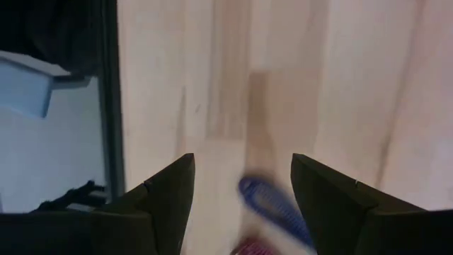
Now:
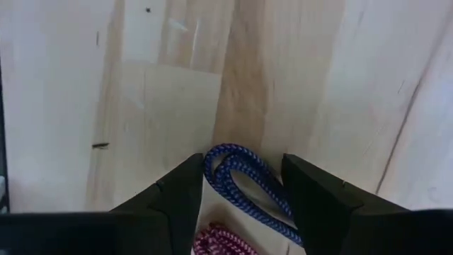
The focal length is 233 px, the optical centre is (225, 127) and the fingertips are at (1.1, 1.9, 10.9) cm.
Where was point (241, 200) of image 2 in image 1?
[268, 219]
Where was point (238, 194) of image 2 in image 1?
[264, 214]
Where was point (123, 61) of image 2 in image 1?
[186, 136]
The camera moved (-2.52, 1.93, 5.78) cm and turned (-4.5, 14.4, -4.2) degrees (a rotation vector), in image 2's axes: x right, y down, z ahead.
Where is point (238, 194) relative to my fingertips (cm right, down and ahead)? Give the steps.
Match in image 1: (264, 214)
Lens distortion: small
Without the rotation = (264, 214) rotated by (4.5, -14.4, 4.2) degrees = (199, 194)
Parallax in x = 199 − 238 = -39 px
Pixels from centre = 199 − 225 = -26 px
Depth = (focal length × move right − pixels from centre × move ahead) / parallax = (233 × (-2.52) − (-26) × 5.78) / (-39) = (-587.16 − (-150.28)) / (-39) = -436.88 / (-39) = 11.2 cm
Right of the camera = (x − centre x) × depth / focal length = (238 − 225) × 11.2 / 233 = 0.6 cm
Down from the camera = (y − centre y) × depth / focal length = (194 − 127) × 11.2 / 233 = 3.2 cm
Offset = (right, down, depth) − fingertips = (0.6, 3.2, 11.2) − (1.1, 1.9, 10.9) = (-0.5, 1.3, 0.3) cm
Between the fingers? maybe
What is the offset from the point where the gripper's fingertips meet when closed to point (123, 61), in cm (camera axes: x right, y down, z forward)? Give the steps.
Match in image 1: (186, 136)
Lens distortion: small
Without the rotation = (186, 136) rotated by (4.5, -14.4, 4.2) degrees = (122, 112)
Parallax in y = 112 − 61 = 51 px
Pixels from centre = 112 − 127 = -15 px
Depth = (focal length × move down − pixels from centre × move ahead) / parallax = (233 × 1.93 − (-15) × 5.78) / 51 = (449.69 − (-86.7)) / 51 = 536.39 / 51 = 10.5 cm
Right of the camera = (x − centre x) × depth / focal length = (123 − 225) × 10.5 / 233 = -4.6 cm
Down from the camera = (y − centre y) × depth / focal length = (61 − 127) × 10.5 / 233 = -3.0 cm
Offset = (right, down, depth) − fingertips = (-4.6, -3.0, 10.5) − (1.1, 1.9, 10.9) = (-5.7, -4.9, -0.4) cm
Between the fingers? no
